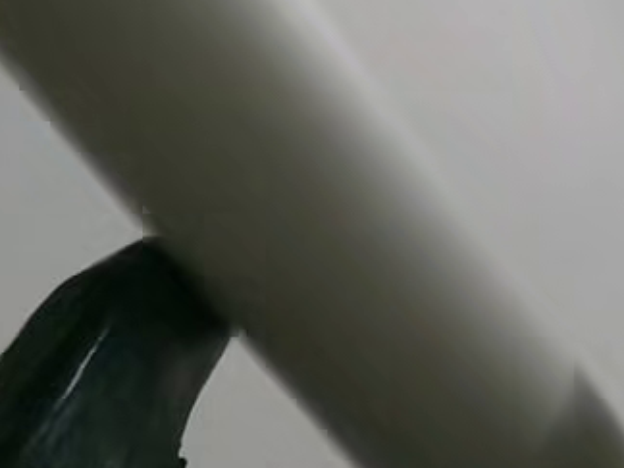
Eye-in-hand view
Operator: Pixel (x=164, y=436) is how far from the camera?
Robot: around 3.1 in
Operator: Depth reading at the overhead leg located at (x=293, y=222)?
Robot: around 2.9 in
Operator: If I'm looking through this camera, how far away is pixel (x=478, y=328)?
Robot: around 3.0 in
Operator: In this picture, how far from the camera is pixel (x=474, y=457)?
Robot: around 3.1 in
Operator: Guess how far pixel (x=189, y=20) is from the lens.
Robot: around 2.7 in
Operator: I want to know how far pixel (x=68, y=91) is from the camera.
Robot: around 2.9 in
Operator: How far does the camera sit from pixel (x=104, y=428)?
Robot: around 2.7 in
